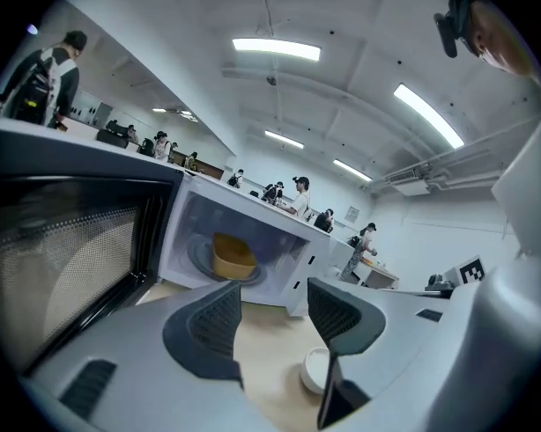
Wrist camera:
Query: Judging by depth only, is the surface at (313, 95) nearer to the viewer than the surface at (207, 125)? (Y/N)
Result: Y
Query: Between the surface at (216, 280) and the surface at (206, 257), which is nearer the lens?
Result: That's the surface at (216, 280).
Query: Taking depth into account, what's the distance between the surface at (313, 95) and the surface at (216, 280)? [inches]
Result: It comes to 133.0 inches.
